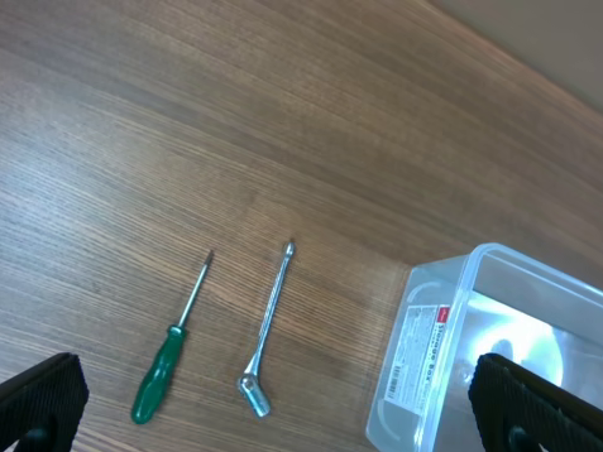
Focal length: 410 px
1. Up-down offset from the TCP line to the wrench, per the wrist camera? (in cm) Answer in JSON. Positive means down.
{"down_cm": 18.5}
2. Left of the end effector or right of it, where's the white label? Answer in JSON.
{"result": "right"}
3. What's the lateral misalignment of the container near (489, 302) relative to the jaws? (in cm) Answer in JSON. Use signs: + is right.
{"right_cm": 20.6}
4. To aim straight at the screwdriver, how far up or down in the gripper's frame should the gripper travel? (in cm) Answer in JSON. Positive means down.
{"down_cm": 17.0}
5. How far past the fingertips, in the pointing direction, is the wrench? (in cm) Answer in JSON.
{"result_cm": 16.8}
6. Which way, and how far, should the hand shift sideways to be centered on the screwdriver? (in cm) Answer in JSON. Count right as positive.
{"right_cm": -9.6}
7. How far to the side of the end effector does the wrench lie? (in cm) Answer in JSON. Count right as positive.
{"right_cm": -2.6}
